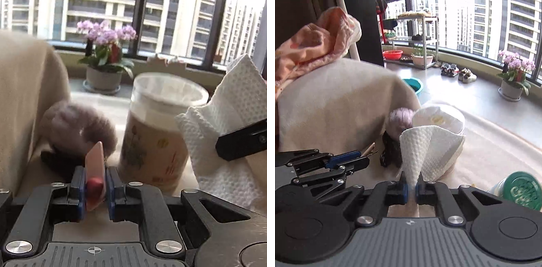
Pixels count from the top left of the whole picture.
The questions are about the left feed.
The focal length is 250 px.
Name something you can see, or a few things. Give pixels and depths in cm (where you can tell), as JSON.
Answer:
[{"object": "small pink hair clip", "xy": [95, 171]}, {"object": "fluffy lilac scrunchie", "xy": [79, 127], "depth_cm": 24.6}, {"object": "clear lidded jar", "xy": [157, 139]}, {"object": "potted orchid", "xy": [106, 58], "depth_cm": 170.6}]

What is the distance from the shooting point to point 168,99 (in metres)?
0.220

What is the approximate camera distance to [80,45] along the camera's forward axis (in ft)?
6.385

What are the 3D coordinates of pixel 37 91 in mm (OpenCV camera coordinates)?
(-96, -42, 241)

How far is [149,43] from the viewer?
2.101 m

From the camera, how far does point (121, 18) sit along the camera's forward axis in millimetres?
1966

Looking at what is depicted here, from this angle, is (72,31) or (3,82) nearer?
(3,82)

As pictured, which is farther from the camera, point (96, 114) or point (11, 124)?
point (96, 114)

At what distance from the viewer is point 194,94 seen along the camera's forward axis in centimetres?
25.2

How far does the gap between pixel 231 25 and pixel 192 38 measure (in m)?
0.415

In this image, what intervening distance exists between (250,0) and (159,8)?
2.930ft

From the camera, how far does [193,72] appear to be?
2.122 metres

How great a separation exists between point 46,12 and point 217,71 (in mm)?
1595

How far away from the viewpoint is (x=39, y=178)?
0.252 meters

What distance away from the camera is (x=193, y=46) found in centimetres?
214.1

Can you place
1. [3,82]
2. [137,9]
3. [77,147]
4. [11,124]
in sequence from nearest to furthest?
[3,82] < [11,124] < [77,147] < [137,9]

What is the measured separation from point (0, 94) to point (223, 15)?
2246 mm

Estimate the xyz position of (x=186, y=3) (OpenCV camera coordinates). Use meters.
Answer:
(0.487, -1.082, 1.932)
